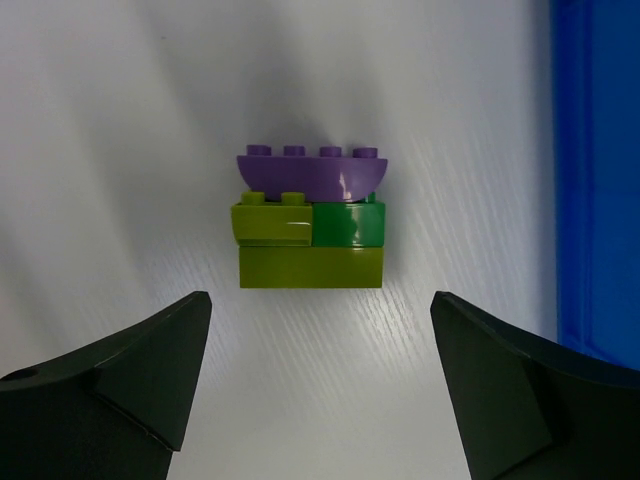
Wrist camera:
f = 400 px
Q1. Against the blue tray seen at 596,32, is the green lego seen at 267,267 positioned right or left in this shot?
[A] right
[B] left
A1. [B]

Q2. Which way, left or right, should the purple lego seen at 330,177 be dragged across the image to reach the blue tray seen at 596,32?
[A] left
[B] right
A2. [B]

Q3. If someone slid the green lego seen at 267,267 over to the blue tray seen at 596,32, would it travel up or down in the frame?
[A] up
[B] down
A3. [A]

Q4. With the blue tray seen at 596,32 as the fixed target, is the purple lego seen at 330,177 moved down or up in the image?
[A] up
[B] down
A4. [A]

